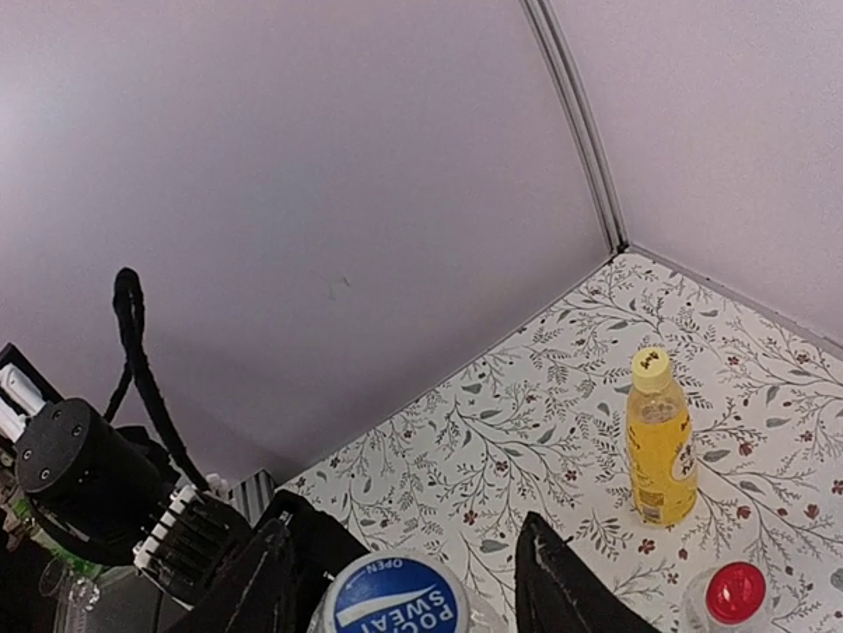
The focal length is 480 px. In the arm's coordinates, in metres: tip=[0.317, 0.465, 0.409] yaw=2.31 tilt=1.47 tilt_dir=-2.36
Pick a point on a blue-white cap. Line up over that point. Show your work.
Blue-white cap: at (395, 598)
Going straight down, the gripper lands: below the picture
Gap right in the picture ≈ -0.001 m
Gap up in the picture ≈ -0.014 m (as if seen from straight overhead; perspective puts the point's pixel above the landing spot)
Picture right, in the arm's axes = (cos(yaw), sin(yaw)) = (cos(2.31), sin(2.31)) = (-0.674, 0.739)
Picture up, in the arm's axes = (-sin(yaw), cos(yaw)) = (-0.739, -0.674)
Move = gap right × picture right + gap up × picture up = -0.001 × (-0.674, 0.739) + (-0.014) × (-0.739, -0.674) = (0.011, 0.009) m
New position = tip + move = (0.317, 0.465) + (0.011, 0.009) = (0.328, 0.474) m
Length of the move = √(0.011² + 0.009²) = 0.014 m
Already lined up (within 0.02 m)? 0.014 < 0.02, so yes
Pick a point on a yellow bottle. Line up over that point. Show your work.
Yellow bottle: at (661, 451)
Going straight down, the gripper lands: below the picture
Gap right in the picture ≈ 0.102 m
Gap up in the picture ≈ 0.157 m
Picture right, in the arm's axes = (cos(yaw), sin(yaw)) = (cos(2.31), sin(2.31)) = (-0.674, 0.739)
Picture up, in the arm's axes = (-sin(yaw), cos(yaw)) = (-0.739, -0.674)
Move = gap right × picture right + gap up × picture up = 0.102 × (-0.674, 0.739) + 0.157 × (-0.739, -0.674) = (-0.185, -0.030) m
New position = tip + move = (0.317, 0.465) + (-0.185, -0.030) = (0.132, 0.435) m
Length of the move = √((-0.185)² + (-0.030)²) = 0.187 m
Already lined up (within 0.02 m)? 0.187 ≥ 0.02, so no
